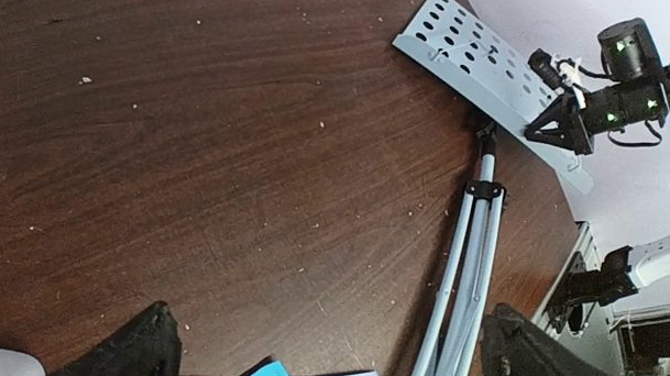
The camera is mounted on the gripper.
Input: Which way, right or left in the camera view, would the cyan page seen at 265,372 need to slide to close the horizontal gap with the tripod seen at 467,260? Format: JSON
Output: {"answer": "right"}
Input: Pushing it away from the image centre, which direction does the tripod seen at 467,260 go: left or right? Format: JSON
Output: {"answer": "right"}
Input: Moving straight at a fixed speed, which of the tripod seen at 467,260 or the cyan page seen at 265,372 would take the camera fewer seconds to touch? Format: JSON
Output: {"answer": "the cyan page"}
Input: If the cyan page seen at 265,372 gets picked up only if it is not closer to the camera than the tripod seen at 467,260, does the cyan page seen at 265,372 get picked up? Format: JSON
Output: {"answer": "no"}
